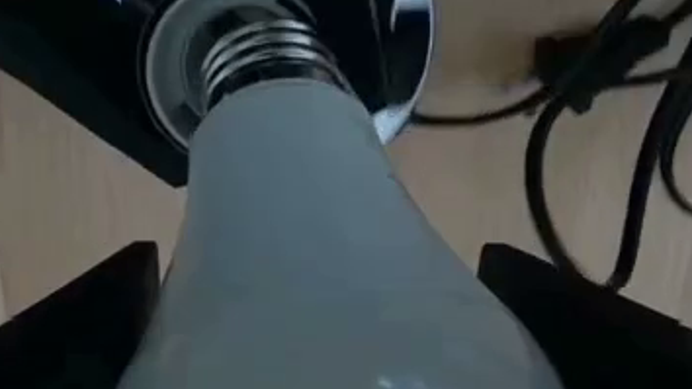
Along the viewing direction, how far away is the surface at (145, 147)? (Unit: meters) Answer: 0.128 m
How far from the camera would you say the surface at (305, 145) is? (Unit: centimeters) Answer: 9.3 cm
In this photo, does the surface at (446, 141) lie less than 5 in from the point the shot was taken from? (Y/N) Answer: N
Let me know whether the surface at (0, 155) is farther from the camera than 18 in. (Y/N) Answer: N
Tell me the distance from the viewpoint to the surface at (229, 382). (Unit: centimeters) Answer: 6.4 cm
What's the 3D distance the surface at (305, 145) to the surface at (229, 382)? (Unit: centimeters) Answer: 4.0 cm
